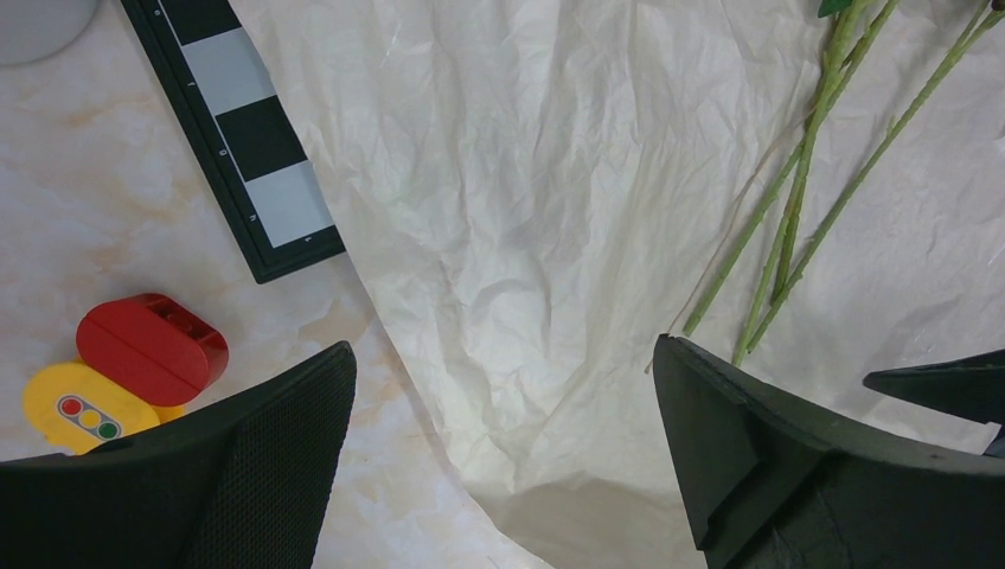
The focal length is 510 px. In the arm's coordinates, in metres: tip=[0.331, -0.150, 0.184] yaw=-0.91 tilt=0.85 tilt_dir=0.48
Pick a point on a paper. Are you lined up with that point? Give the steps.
Paper: at (538, 135)
Going straight down, the gripper lands at: (457, 305)
Gap right in the image ≈ 0.045 m
Gap up in the image ≈ 0.098 m
Image right, in the arm's axes = (cos(yaw), sin(yaw)) = (cos(-0.91), sin(-0.91)) = (0.614, -0.790)
Image up, in the arm's axes = (-sin(yaw), cos(yaw)) = (0.790, 0.614)
Move = gap right · image right + gap up · image up = 0.045 · (0.614, -0.790) + 0.098 · (0.790, 0.614) = (0.105, 0.025) m
Goal = tip + move = (0.331, -0.150) + (0.105, 0.025) = (0.436, -0.125) m
Length of the move = √(0.105² + 0.025²) = 0.108 m
Lined up (within 0.02 m)? 0.108 ≥ 0.02, so no
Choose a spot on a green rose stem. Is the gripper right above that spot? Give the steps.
Green rose stem: at (974, 30)
Going straight down, the gripper lands at: (457, 305)
Gap right in the image ≈ 0.365 m
Gap up in the image ≈ 0.191 m
Image right, in the arm's axes = (cos(yaw), sin(yaw)) = (cos(-0.91), sin(-0.91)) = (0.614, -0.790)
Image up, in the arm's axes = (-sin(yaw), cos(yaw)) = (0.790, 0.614)
Move = gap right · image right + gap up · image up = 0.365 · (0.614, -0.790) + 0.191 · (0.790, 0.614) = (0.375, -0.171) m
Goal = tip + move = (0.331, -0.150) + (0.375, -0.171) = (0.706, -0.321) m
Length of the move = √(0.375² + (-0.171)²) = 0.412 m
Lined up (within 0.02 m)? 0.412 ≥ 0.02, so no
